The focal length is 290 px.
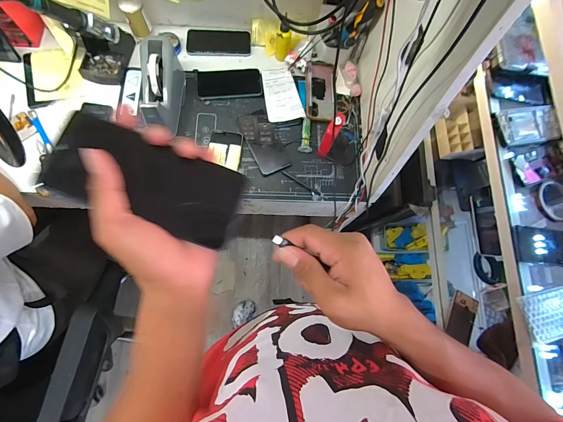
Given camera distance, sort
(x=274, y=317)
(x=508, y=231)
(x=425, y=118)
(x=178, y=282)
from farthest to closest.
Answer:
(x=508, y=231) → (x=425, y=118) → (x=274, y=317) → (x=178, y=282)

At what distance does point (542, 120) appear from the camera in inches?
24.83

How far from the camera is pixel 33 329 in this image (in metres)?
0.69

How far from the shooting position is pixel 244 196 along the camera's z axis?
0.66 metres

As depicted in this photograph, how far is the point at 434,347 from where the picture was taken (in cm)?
28.0

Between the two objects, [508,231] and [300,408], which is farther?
[508,231]

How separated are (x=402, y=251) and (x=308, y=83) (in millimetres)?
685

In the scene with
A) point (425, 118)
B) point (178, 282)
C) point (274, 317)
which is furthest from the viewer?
point (425, 118)

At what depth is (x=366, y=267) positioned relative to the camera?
0.26 m

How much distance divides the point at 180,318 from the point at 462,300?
31.76 inches

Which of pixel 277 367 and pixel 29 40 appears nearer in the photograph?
pixel 277 367

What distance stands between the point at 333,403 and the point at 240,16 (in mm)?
817

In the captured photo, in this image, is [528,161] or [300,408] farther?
[528,161]

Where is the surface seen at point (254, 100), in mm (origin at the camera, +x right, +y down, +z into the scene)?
(-66, -269, 710)

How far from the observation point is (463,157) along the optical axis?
2.949 feet

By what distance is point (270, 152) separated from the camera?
67.3cm

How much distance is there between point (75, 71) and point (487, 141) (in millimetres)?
964

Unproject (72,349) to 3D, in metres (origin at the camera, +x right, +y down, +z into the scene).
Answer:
(-0.483, 0.320, 0.652)

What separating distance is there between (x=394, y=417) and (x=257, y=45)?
798 millimetres

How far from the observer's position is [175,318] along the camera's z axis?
248mm

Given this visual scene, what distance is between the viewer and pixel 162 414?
0.26 meters

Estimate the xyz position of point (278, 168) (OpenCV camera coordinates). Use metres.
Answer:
(-0.007, -0.097, 0.672)

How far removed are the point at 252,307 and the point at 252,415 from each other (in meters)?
1.15
